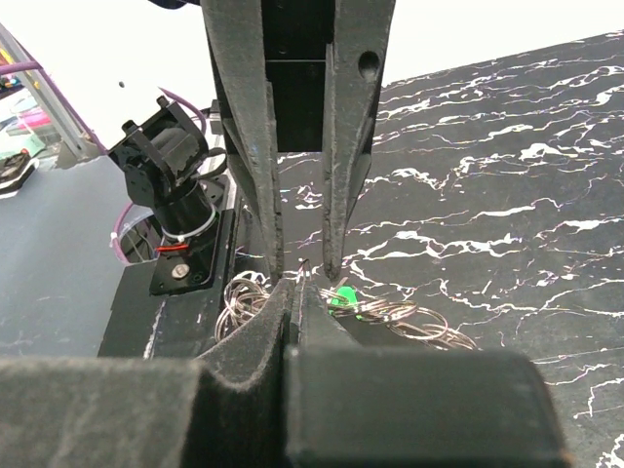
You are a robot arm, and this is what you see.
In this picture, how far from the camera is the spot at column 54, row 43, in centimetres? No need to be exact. Somewhere near 36 centimetres.
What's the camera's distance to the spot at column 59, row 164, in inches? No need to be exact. About 29 inches.
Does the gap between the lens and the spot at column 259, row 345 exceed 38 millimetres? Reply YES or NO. YES
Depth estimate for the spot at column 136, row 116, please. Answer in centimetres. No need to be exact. About 40 centimetres.
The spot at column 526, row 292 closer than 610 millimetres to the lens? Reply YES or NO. YES
